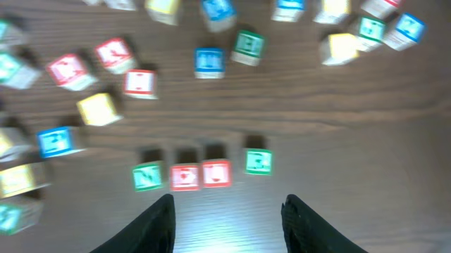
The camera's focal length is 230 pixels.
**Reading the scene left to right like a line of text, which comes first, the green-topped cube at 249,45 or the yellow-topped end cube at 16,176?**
the yellow-topped end cube

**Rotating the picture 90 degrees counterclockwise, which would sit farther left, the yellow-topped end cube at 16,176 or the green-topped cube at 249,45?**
the green-topped cube

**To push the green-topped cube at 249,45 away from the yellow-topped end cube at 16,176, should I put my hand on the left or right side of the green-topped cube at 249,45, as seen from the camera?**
left

